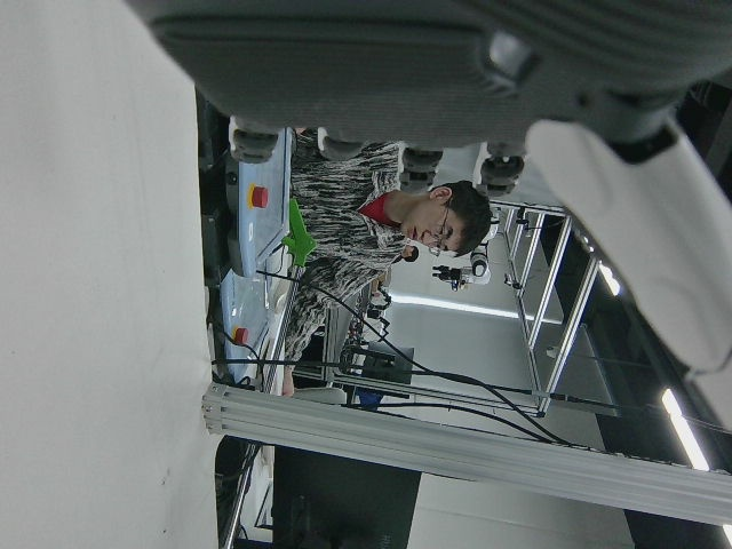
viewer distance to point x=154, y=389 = 22 inches.
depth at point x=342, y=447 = 28 inches.
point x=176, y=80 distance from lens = 20 inches.
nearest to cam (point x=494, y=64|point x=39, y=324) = Point x=494, y=64.
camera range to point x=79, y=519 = 18 inches.
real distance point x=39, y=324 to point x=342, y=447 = 18 inches.
